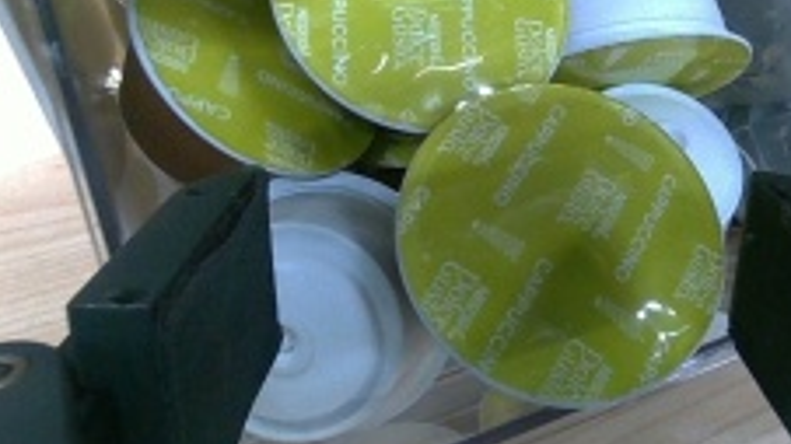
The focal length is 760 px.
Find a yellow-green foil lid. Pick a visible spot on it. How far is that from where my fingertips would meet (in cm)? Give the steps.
Where the fingertips would meet: pixel (492, 201), depth ≈ 10.8 cm
Yellow-green foil lid: pixel (558, 228), depth ≈ 11.8 cm
Forward = object depth - fingertip depth = 11.8 - 10.8 = 1.0 cm
Right of the fingertips ≈ 1.1 cm
Down from the fingertips ≈ 0.4 cm
Straight-line distance = sqrt(forward^2 + right^2 + down^2) = sqrt(1.0^2 + 1.1^2 + 0.4^2) = 1.5 cm
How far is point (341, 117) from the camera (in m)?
0.148
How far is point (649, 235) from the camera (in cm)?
12.1
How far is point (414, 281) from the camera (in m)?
0.113
